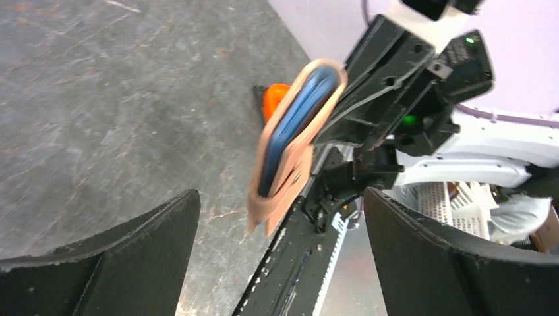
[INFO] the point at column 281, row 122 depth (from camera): 132 mm
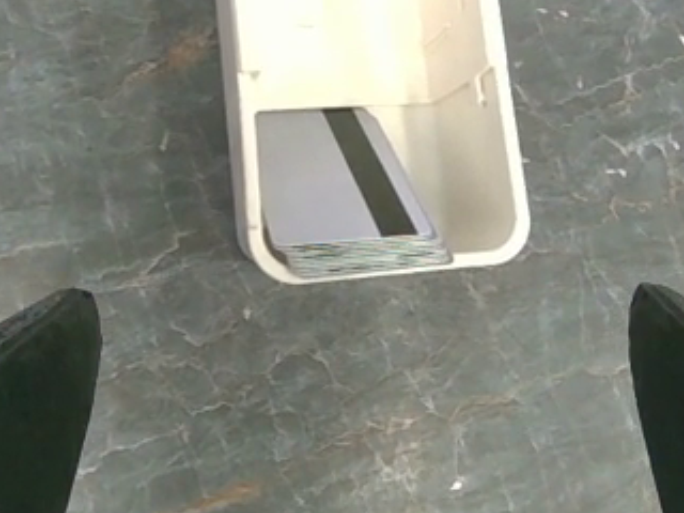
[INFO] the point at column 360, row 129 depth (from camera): 356 mm
